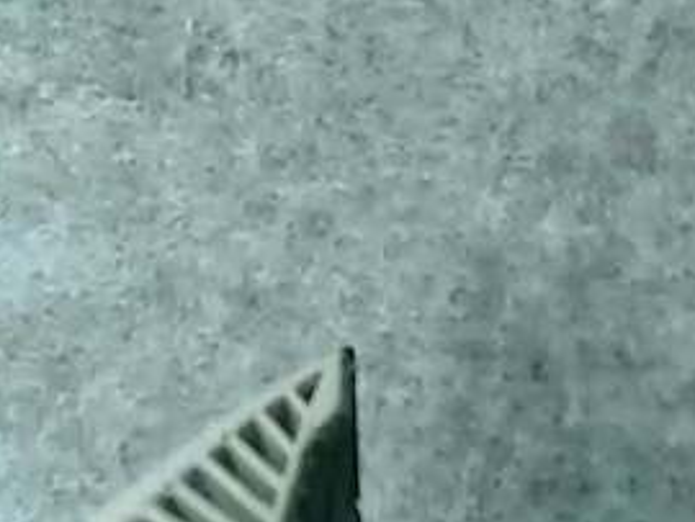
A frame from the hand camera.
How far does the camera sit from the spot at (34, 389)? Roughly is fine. 16 cm
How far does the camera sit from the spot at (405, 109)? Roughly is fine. 16 cm
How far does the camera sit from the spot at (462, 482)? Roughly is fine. 14 cm
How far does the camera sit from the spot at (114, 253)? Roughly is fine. 16 cm
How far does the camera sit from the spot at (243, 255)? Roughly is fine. 16 cm
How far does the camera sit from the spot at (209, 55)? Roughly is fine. 17 cm
